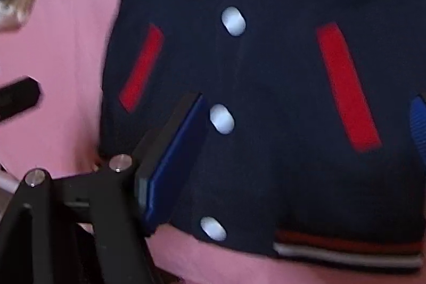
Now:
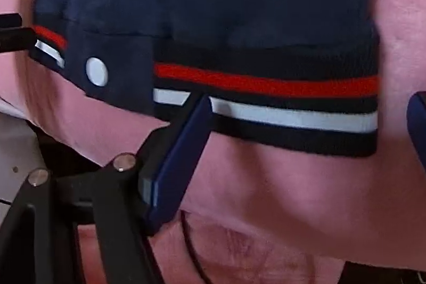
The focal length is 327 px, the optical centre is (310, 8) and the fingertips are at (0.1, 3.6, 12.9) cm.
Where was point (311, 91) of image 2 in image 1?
[381, 249]
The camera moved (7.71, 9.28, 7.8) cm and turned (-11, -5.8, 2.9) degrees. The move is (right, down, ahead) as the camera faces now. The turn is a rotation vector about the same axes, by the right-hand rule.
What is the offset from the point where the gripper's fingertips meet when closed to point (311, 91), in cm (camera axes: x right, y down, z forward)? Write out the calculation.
In image 1: (381, 249)
Lens distortion: too large to triangulate
Estimated depth ≈ 10.9 cm
Right of the camera = (x - centre x) · depth / focal length = (311 - 310) · 10.9 / 327 = 0.0 cm
Down from the camera = (y - centre y) · depth / focal length = (91 - 8) · 10.9 / 327 = 2.8 cm
Offset = (right, down, depth) - fingertips = (0.0, 2.8, 10.9) - (0.1, 3.6, 12.9) = (-0.1, -0.8, -2.0) cm
Is that point where the fingertips would close? maybe
